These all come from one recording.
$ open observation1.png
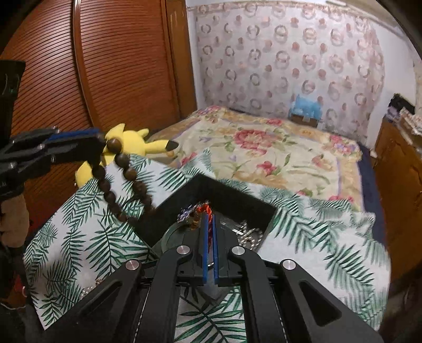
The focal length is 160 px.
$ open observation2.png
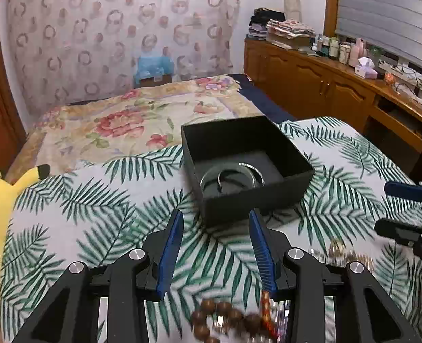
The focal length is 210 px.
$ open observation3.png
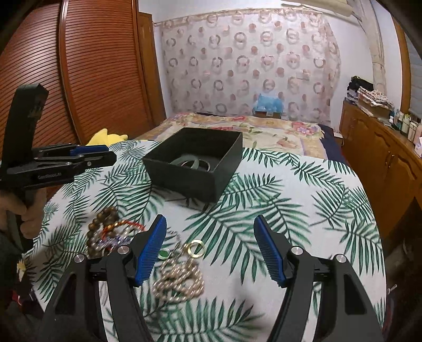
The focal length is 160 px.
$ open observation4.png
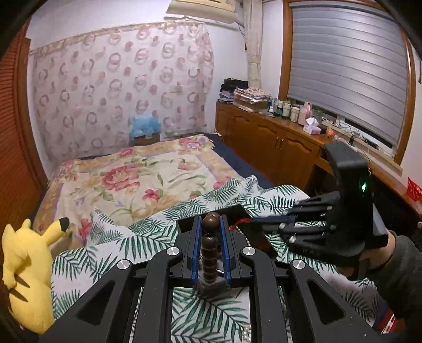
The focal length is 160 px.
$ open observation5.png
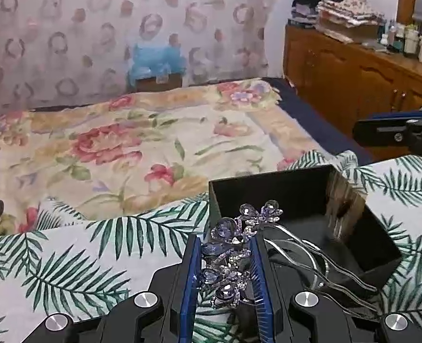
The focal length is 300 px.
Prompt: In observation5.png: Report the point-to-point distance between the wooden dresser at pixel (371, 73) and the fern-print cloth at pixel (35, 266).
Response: 162.2 cm

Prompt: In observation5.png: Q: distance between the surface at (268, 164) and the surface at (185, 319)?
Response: 82.7 cm

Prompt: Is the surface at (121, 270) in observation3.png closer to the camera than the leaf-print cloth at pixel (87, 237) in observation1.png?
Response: yes

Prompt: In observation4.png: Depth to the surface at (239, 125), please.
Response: 180.8 cm

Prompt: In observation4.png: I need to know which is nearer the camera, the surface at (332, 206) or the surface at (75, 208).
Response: the surface at (332, 206)

